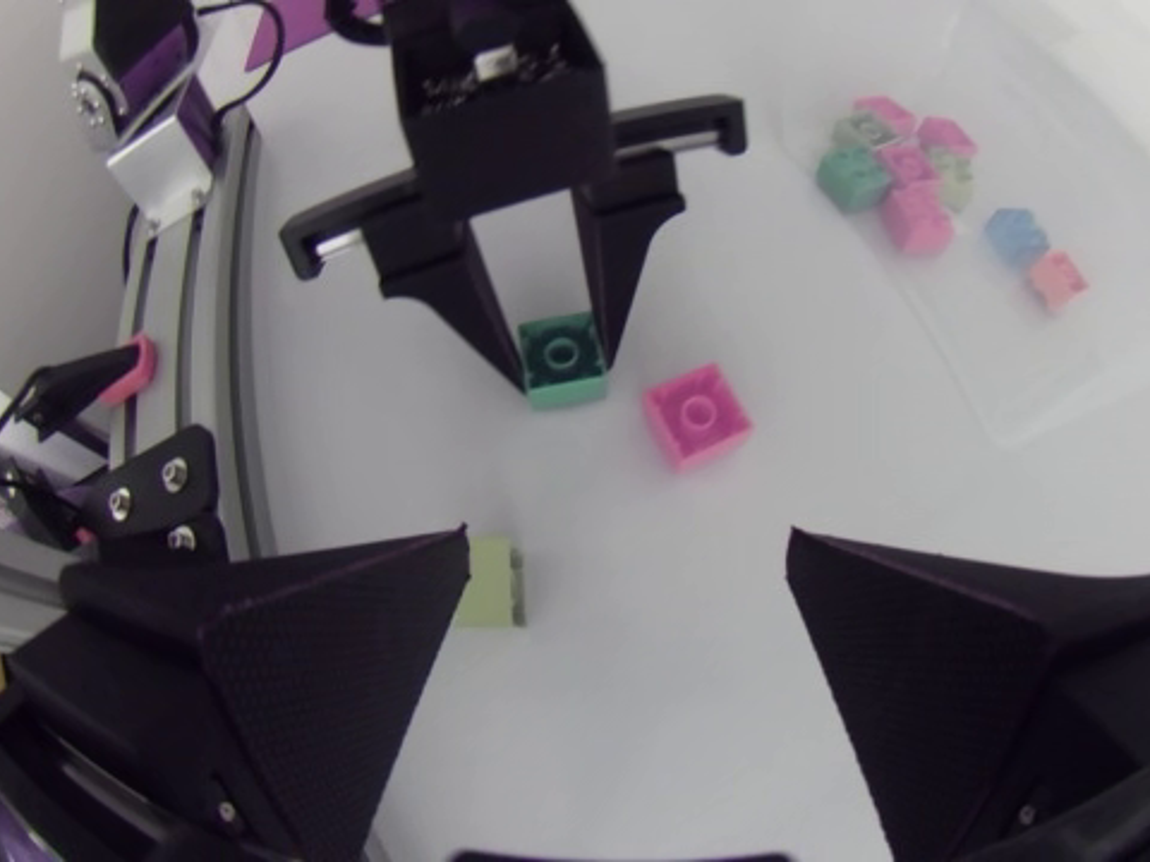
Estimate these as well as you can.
<question>Is the pink brick at pixel column 700, row 427 over 1.5 cm wide? True or false?</question>
<answer>True</answer>
<question>what's the camera-frame offset from the pink brick at pixel column 700, row 427 to the green brick at pixel column 557, row 338 (left/right, up/down, forward/back)? Give it in centimetres.</question>
<answer>Left by 5.7 cm; up by 3.6 cm; forward by 1.8 cm</answer>
